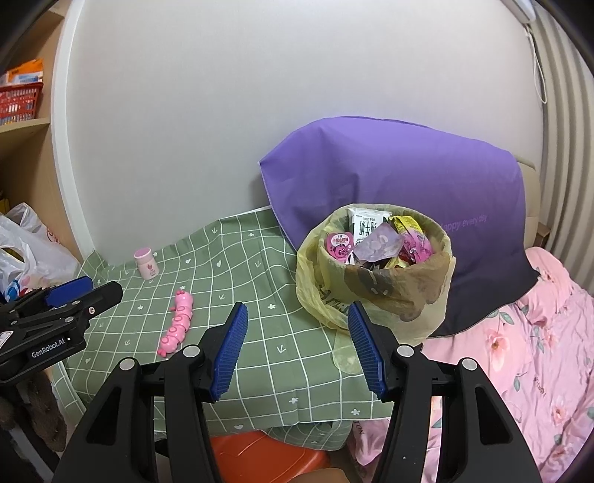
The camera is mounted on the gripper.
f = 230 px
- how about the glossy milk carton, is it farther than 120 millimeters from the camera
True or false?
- This photo doesn't show any glossy milk carton.
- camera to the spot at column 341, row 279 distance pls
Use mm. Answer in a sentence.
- From the lens, the spot at column 341, row 279 is about 309 millimeters away.
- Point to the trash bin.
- column 375, row 282
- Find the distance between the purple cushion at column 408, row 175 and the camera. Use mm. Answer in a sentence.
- The range from the camera to the purple cushion at column 408, row 175 is 481 millimeters.
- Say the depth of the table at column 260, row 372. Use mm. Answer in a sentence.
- The table at column 260, row 372 lies at roughly 292 millimeters from the camera.
